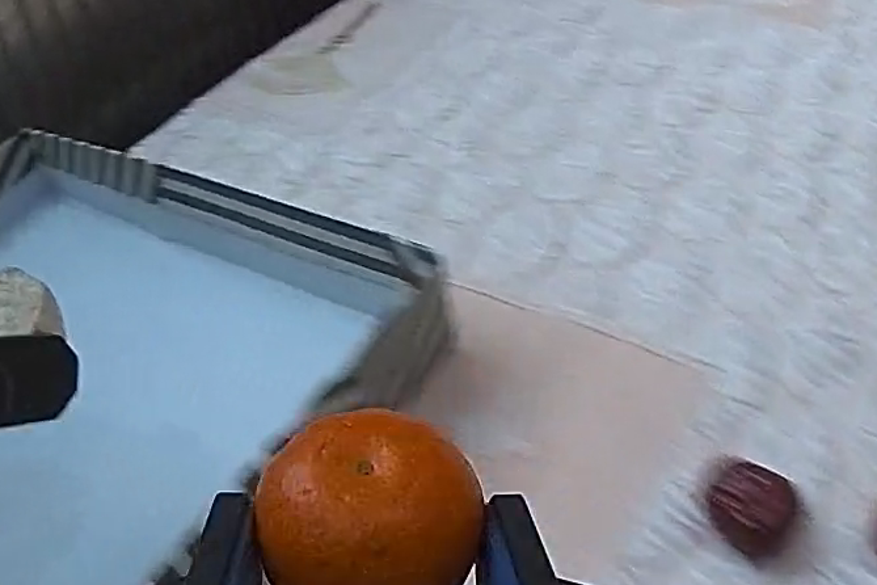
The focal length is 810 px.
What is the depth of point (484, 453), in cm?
21.8
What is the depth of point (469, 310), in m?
0.259
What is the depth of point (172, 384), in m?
0.259
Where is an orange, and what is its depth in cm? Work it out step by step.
Position in the image: (365, 510)
Edge pixels: (254, 520), (483, 520)
Size in pixels = 483 − 254 = 229 px
Actual size ≈ 3.3 cm
Distance from the camera = focal length × actual size ÷ size in pixels = 810 × 3.3 ÷ 229 = 11.7 cm
